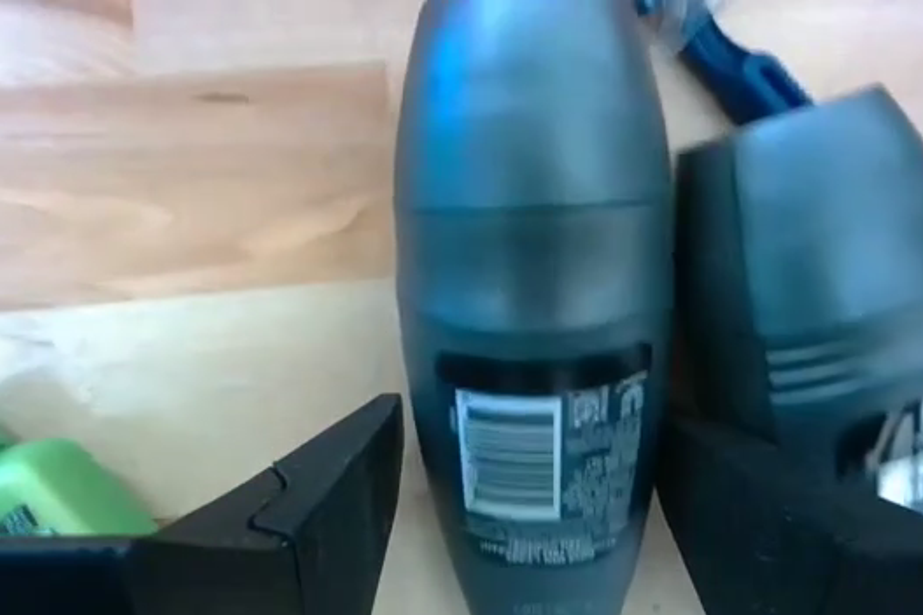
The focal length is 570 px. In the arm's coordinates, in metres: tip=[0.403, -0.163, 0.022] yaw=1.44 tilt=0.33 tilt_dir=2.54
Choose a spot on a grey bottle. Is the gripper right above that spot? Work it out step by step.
Grey bottle: pixel (528, 298)
Where the gripper would land: (526, 420)
Gap right in the picture ≈ -0.006 m
Gap up in the picture ≈ 0.024 m
Picture right, in the arm's axes = (cos(yaw), sin(yaw)) = (cos(1.44), sin(1.44)) = (0.130, 0.991)
Picture up, in the arm's axes = (-sin(yaw), cos(yaw)) = (-0.991, 0.130)
Move = gap right * picture right + gap up * picture up = -0.006 * (0.130, 0.991) + 0.024 * (-0.991, 0.130) = (-0.025, -0.003) m
New position = tip + move = (0.403, -0.163) + (-0.025, -0.003) = (0.378, -0.166) m
Distance to move = sqrt((-0.025)^2 + (-0.003)^2) = 0.025 m
Lined up (within 0.02 m)? 0.025 >= 0.02, so no
